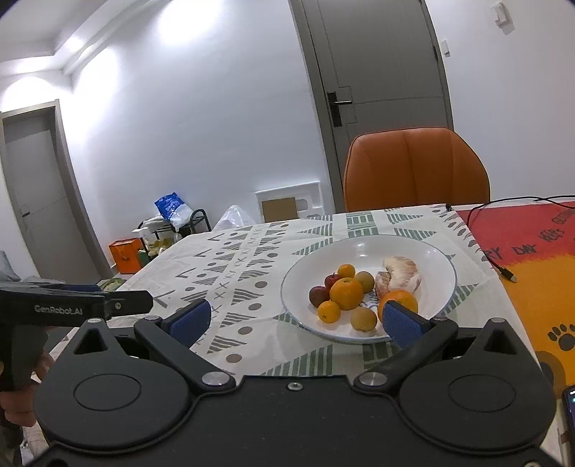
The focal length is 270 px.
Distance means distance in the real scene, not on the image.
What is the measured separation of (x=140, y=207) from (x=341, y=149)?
1.813 m

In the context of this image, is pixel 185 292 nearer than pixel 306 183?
Yes

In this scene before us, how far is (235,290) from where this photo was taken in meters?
0.389

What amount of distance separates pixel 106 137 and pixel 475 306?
277.4cm

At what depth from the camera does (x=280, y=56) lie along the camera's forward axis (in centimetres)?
145.8

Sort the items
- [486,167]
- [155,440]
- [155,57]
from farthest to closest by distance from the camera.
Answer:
1. [155,57]
2. [486,167]
3. [155,440]

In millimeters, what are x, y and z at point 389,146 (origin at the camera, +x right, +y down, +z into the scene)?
(292, -284, 765)

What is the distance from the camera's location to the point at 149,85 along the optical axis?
1.668m

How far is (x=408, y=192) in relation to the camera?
0.777 m

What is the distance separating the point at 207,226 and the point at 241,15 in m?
1.644

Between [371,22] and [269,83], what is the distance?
80.5 centimetres

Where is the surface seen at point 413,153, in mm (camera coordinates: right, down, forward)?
(374, -267, 762)

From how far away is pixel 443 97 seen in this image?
135.5 centimetres

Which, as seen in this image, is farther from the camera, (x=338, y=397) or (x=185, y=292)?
(x=185, y=292)

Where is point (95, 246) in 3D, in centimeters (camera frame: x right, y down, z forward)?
(-204.1, 9.0, 217.8)

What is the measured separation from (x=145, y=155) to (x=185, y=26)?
3.686 ft

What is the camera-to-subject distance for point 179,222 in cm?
188.0

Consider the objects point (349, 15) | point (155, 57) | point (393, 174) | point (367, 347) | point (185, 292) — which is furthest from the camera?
point (155, 57)

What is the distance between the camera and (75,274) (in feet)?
6.542

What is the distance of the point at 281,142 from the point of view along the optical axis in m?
1.714

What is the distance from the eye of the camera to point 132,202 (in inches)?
84.43

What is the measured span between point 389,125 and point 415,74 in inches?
15.84
